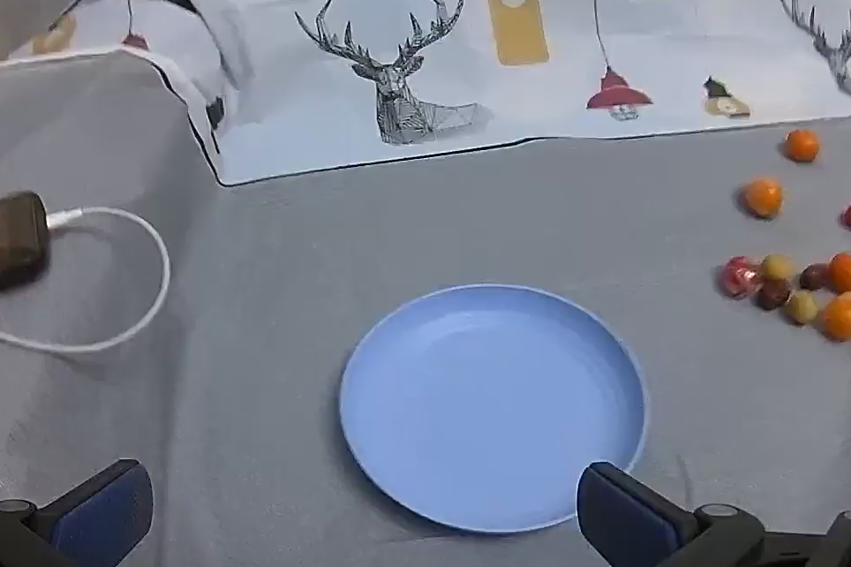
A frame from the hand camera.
Input: In this image, is the blue plate narrower than 47 cm?
Output: yes
Input: What is the true 3D distance from the orange at pixel (847,271) to the blue plate at pixel (478,403)? Use a full sentence.
Output: A straight line from the orange at pixel (847,271) to the blue plate at pixel (478,403) would be 34.7 cm long.
Input: Along the viewing direction, how far away is the orange at pixel (847,271)? Use a full sentence.
Output: Seen from the camera, the orange at pixel (847,271) lies at a depth of 45.0 cm.
Input: What's the range from the camera to the blue plate? Use a full sentence.
Output: The estimated depth of the blue plate from the camera is 43.0 cm.
